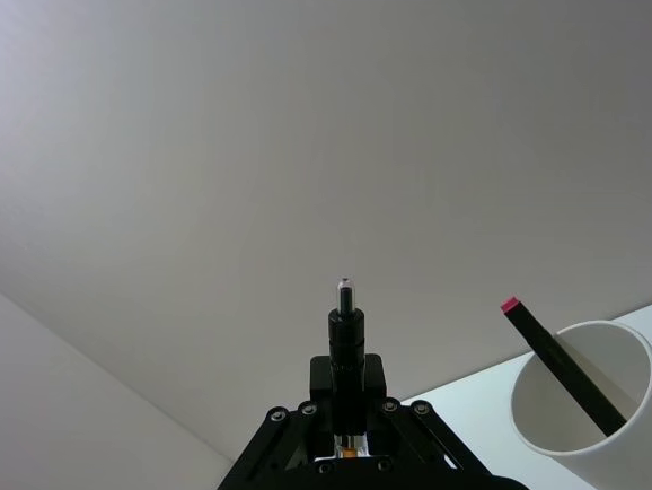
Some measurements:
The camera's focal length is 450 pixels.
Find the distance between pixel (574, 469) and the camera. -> about 9.0 inches
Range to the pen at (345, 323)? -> about 5.8 inches
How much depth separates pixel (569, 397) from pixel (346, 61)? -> about 2.7 inches
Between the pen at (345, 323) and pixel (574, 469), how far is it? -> about 6.8 inches
